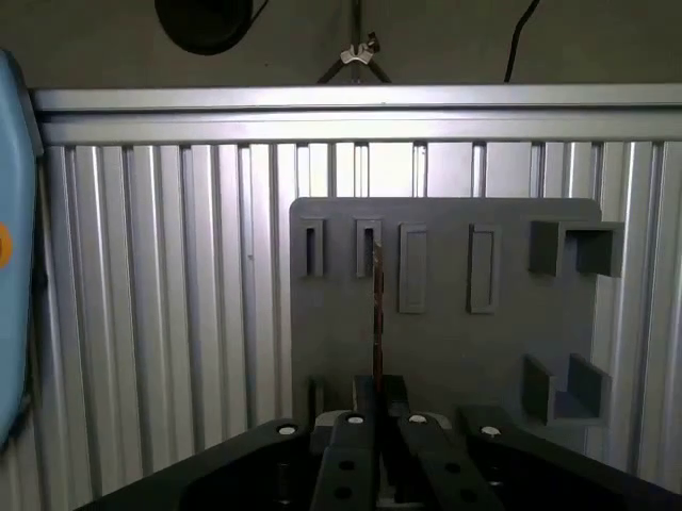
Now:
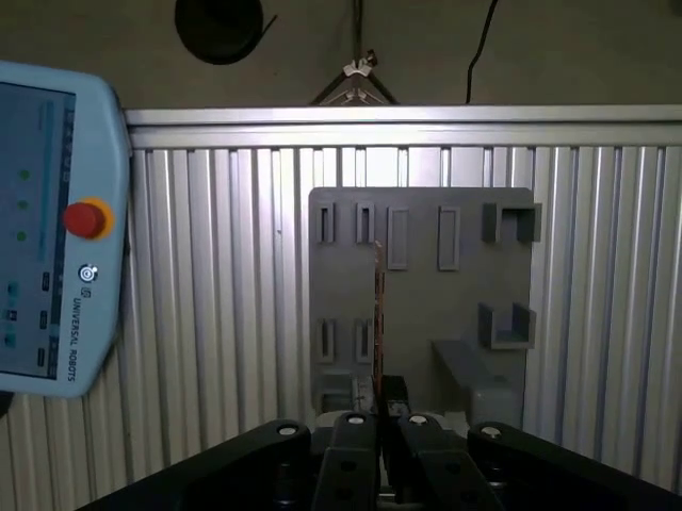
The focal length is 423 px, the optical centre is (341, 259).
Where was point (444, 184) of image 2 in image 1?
[477, 194]
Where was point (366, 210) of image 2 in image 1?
[369, 230]
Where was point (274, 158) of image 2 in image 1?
[242, 156]
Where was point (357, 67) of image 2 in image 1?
[356, 53]
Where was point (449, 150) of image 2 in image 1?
[483, 147]
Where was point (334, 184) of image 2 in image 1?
[324, 193]
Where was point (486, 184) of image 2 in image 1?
[534, 194]
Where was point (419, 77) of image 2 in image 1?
[425, 68]
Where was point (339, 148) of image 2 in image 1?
[332, 143]
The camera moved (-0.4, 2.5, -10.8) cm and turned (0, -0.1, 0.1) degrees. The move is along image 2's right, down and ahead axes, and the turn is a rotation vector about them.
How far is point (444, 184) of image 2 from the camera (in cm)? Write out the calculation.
In image 1: (477, 194)
Lens distortion: small
With the camera's turn undone = (477, 194) rotated by (0, 0.1, -0.1) degrees = (478, 194)
Parallax in x = 478 − 444 = 34 px
Pixels from centre = 478 − 341 = 137 px
Depth = (focal length × move right − pixels from centre × move ahead) ÷ parallax = (423 × (-0.4) − 137 × (-10.8)) ÷ 34 = (-169.2 − (-1479.6)) ÷ 34 = 1310.4 ÷ 34 = 38.5 cm
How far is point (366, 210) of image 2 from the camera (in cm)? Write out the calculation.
In image 1: (369, 230)
Lens distortion: small
With the camera's turn undone = (369, 230) rotated by (0, 0.1, -0.1) degrees = (370, 230)
Parallax in y = 230 − 210 = 20 px
Pixels from centre = 230 − 259 = -29 px
Depth = (focal length × move down − pixels from centre × move ahead) ÷ parallax = (423 × 2.5 − (-29) × (-10.8)) ÷ 20 = (1057.5 − 313.2) ÷ 20 = 744.3 ÷ 20 = 37.2 cm
